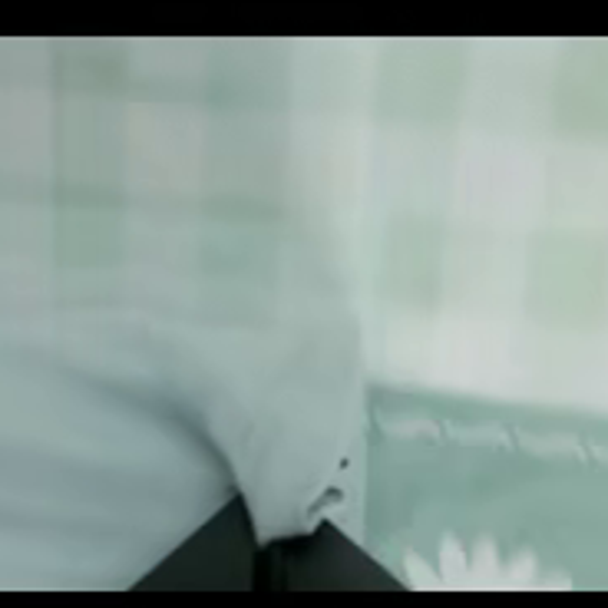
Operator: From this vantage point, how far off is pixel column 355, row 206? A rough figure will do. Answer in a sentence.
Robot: Measured from the camera, pixel column 355, row 206 is 38 centimetres away.
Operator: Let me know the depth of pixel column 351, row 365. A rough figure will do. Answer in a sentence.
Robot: The camera sees pixel column 351, row 365 at a depth of 40 centimetres.
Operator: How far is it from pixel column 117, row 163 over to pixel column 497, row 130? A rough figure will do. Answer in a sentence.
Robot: A straight line from pixel column 117, row 163 to pixel column 497, row 130 would be 19 centimetres long.
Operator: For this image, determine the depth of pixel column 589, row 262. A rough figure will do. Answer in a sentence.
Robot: The range from the camera to pixel column 589, row 262 is 38 centimetres.
